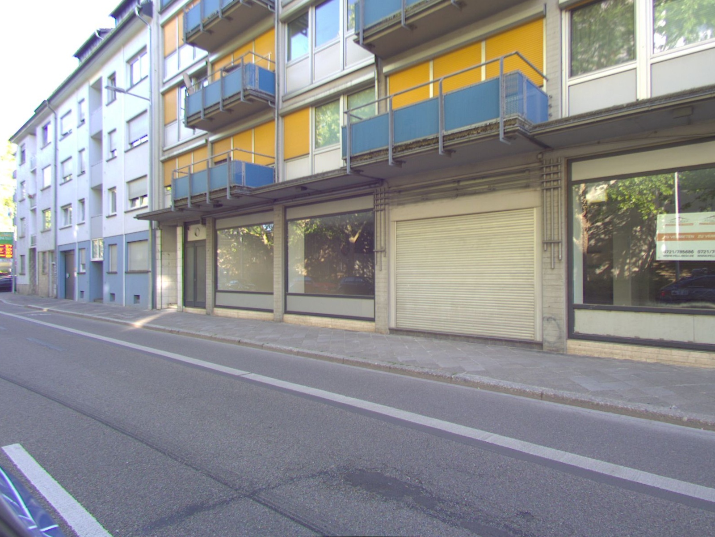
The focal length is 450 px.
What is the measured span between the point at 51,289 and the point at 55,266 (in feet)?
8.79

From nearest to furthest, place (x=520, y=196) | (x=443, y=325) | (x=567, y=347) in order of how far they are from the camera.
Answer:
(x=567, y=347) < (x=520, y=196) < (x=443, y=325)

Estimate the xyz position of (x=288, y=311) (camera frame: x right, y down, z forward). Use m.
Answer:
(-2.02, 1.23, 13.09)

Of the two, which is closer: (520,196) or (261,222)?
(520,196)

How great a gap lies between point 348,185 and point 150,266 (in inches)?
447

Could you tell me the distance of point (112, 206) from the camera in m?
23.1

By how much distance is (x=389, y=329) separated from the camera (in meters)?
10.4

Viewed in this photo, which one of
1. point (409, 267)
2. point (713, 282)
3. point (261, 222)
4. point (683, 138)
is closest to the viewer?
point (683, 138)

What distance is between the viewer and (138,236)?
20253mm

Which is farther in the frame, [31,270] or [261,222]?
[31,270]

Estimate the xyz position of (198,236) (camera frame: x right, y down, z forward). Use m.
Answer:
(-5.90, -1.18, 16.72)

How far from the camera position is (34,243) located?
1321 inches

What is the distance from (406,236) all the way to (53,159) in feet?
97.2

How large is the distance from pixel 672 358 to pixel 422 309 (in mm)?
4637

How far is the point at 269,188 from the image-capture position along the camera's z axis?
12.1m

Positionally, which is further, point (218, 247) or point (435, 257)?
point (218, 247)

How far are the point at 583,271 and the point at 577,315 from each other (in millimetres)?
942

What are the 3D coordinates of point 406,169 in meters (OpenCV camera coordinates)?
(1.05, -2.04, 9.42)

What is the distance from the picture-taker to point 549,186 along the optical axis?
25.7 ft

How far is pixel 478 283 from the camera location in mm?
8909

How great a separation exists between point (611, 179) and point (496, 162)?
6.71ft

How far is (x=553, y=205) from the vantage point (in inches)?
308

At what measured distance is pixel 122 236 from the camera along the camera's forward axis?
849 inches
